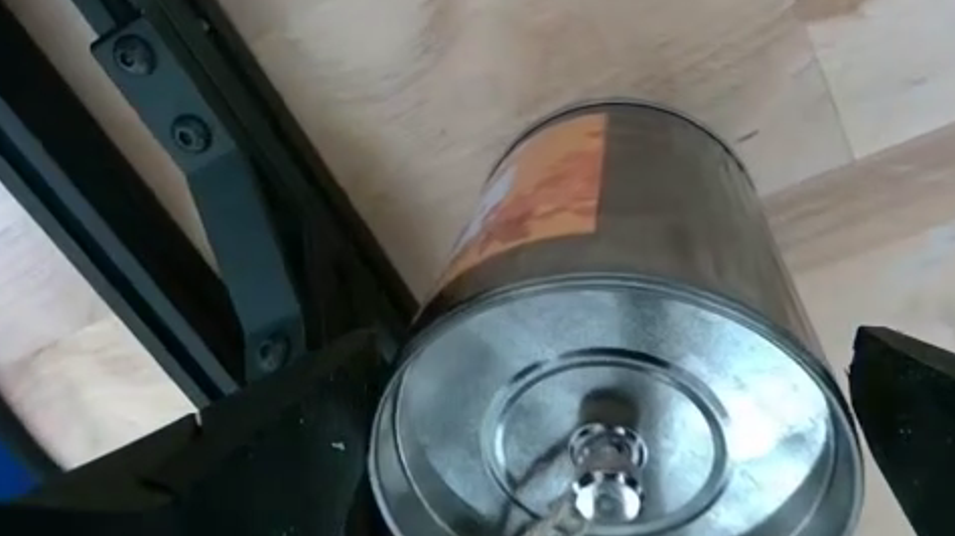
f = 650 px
In the wrist camera image, what side-to-side and up-down translation aligns the tool tip with the orange label seen at x=551, y=184? (Unit: cm) -> Left by 0.9 centimetres; up by 2.2 centimetres.
How far am I from the black frame rail seen at x=200, y=210, measured at the fingertips? (Unit: cm) -> 10.4 centimetres.
How far does the TCP still need to travel forward to reach the level of the orange label seen at x=551, y=184? (Unit: cm) -> 2.3 centimetres.
